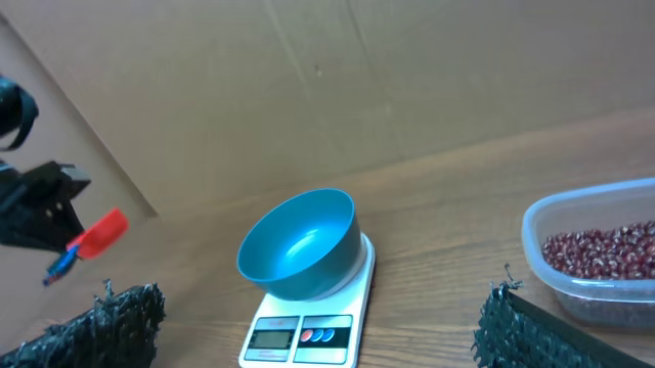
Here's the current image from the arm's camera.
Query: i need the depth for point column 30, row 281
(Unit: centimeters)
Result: 80.9 cm
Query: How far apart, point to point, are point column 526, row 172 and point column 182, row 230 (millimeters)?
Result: 776 mm
